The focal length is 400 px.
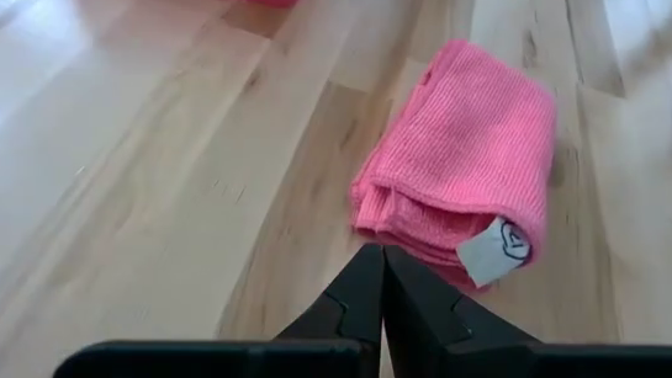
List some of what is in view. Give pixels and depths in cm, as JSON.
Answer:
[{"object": "towel", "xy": [466, 154], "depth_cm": 19.5}, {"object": "white tag", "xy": [495, 251], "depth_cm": 17.4}]

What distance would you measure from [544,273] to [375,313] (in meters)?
0.175

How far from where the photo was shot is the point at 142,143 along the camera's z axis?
20.6cm

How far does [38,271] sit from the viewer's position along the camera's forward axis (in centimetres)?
16.5

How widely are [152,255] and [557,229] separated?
212mm

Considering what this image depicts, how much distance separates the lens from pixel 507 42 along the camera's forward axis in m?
0.315

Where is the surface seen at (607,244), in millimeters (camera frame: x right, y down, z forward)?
(157, 32, 222)

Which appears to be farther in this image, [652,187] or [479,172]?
[652,187]

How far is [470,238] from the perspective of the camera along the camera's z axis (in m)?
0.178

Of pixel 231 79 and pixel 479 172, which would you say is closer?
pixel 479 172

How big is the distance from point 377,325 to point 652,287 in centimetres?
22.8

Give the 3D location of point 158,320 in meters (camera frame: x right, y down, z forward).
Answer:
(-0.072, 0.053, 0.163)

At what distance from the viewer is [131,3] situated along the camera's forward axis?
0.261 m

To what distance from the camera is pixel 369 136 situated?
0.235 m

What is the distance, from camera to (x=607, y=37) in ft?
1.144

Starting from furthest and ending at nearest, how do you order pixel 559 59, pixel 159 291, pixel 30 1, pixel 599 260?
1. pixel 559 59
2. pixel 30 1
3. pixel 599 260
4. pixel 159 291

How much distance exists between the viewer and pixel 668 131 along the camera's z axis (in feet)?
0.952

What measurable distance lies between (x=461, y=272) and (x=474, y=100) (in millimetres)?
93
